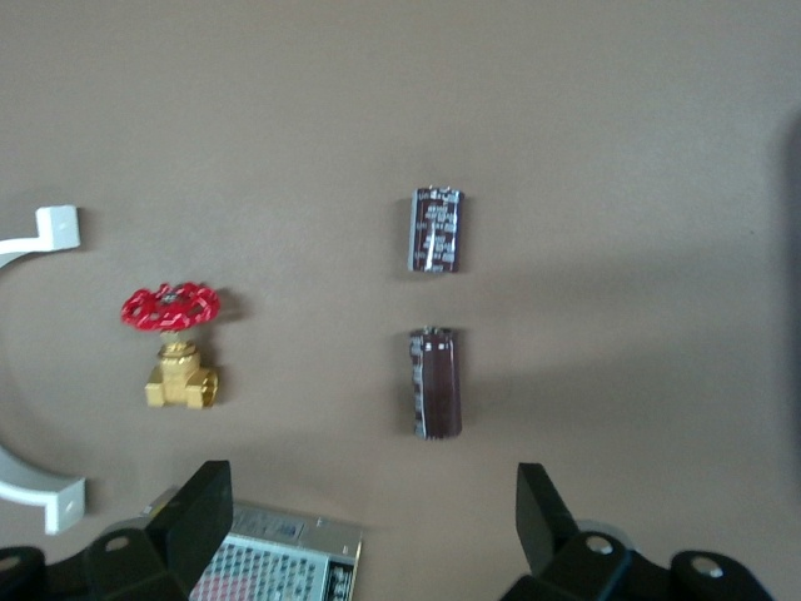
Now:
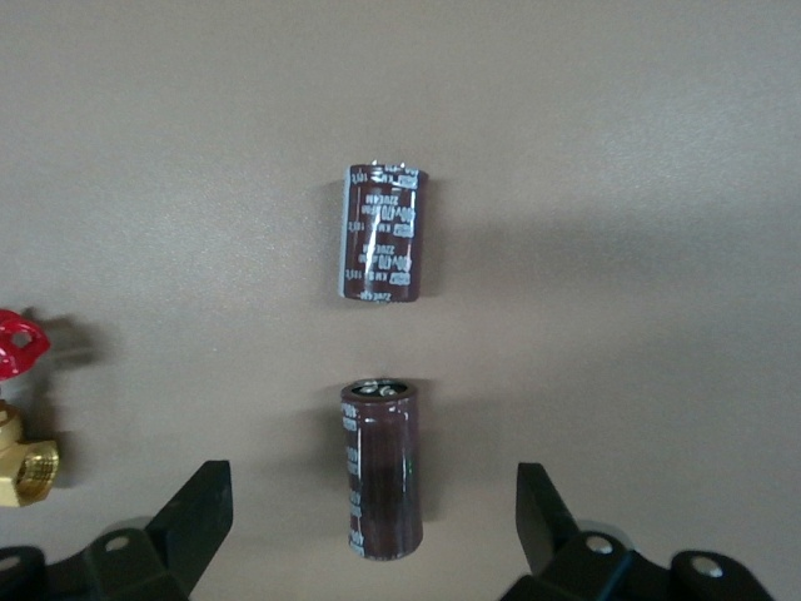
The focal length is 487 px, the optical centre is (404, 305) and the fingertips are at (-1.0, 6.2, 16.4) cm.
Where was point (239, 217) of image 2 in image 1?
[341, 222]
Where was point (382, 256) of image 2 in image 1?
[438, 243]
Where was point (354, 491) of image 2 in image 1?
[418, 395]
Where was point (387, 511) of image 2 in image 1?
[438, 406]
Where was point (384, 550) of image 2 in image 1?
[438, 432]
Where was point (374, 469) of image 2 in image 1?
[431, 379]
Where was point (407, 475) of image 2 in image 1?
[452, 384]
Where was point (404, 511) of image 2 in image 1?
[450, 407]
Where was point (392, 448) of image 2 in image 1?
[442, 366]
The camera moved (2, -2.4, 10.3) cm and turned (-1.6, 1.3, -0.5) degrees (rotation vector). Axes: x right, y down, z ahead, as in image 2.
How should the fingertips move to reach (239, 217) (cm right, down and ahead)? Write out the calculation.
Match in image 1: (341, 222)
Lens distortion: small
Without the rotation = (341, 222) rotated by (1.6, -1.3, 0.5) degrees = (330, 207)
Parallax in x = 330 − 239 = 91 px
Pixels from centre = 330 − 404 = -74 px
Depth = (focal length × move right − pixels from centre × move ahead) ÷ parallax = (487 × 2 − (-74) × 10.3) ÷ 91 = (974 − (-762.2)) ÷ 91 = 1736.2 ÷ 91 = 19.1 cm
Right of the camera = (x − centre x) × depth ÷ focal length = (239 − 404) × 19.1 ÷ 487 = -6.5 cm
Down from the camera = (y − centre y) × depth ÷ focal length = (217 − 305) × 19.1 ÷ 487 = -3.5 cm
From the fingertips = (right, down, depth) − fingertips = (-6.5, -3.5, 19.1) − (-1.0, 6.2, 16.4) = (-5.5, -9.7, 2.7) cm
If I closed now, would that point be between the fingertips? no
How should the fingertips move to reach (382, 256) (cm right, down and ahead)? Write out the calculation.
Match in image 1: (438, 243)
Lens distortion: small
Without the rotation = (438, 243) rotated by (1.6, -1.3, 0.5) degrees = (428, 229)
Parallax in x = 428 − 382 = 46 px
Pixels from centre = 428 − 404 = 24 px
Depth = (focal length × move right − pixels from centre × move ahead) ÷ parallax = (487 × 2 − 24 × 10.3) ÷ 46 = (974 − 247.2) ÷ 46 = 726.8 ÷ 46 = 15.8 cm
Right of the camera = (x − centre x) × depth ÷ focal length = (382 − 404) × 15.8 ÷ 487 = -0.7 cm
Down from the camera = (y − centre y) × depth ÷ focal length = (256 − 305) × 15.8 ÷ 487 = -1.6 cm
From the fingertips = (right, down, depth) − fingertips = (-0.7, -1.6, 15.8) − (-1.0, 6.2, 16.4) = (0.3, -7.8, -0.6) cm
If I closed now, would that point be between the fingertips? no
